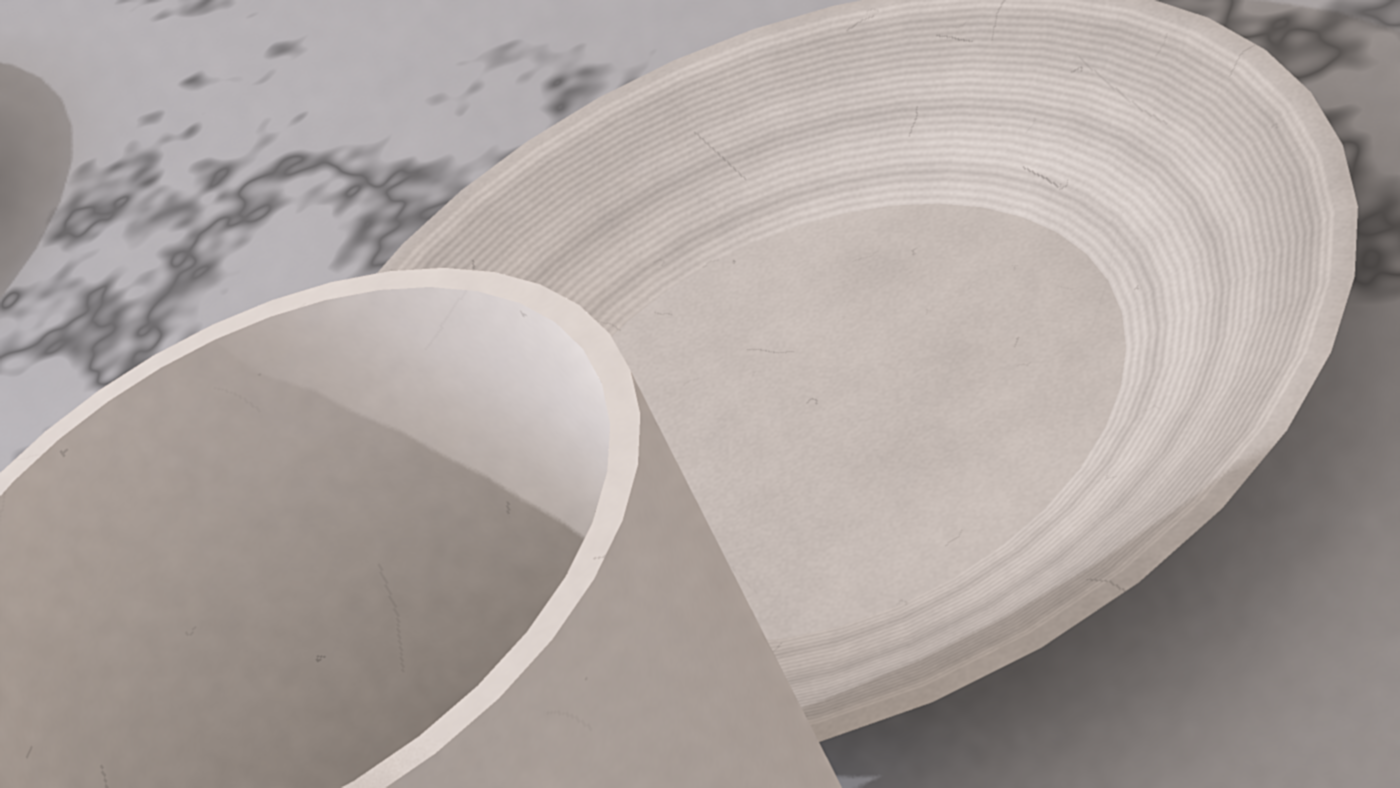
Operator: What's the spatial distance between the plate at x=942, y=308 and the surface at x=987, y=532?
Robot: 53 mm
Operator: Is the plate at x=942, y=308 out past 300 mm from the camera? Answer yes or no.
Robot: yes
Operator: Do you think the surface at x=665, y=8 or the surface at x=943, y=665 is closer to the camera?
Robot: the surface at x=943, y=665
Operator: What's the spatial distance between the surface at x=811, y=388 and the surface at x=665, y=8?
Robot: 141 mm
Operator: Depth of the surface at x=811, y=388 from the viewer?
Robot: 400 mm
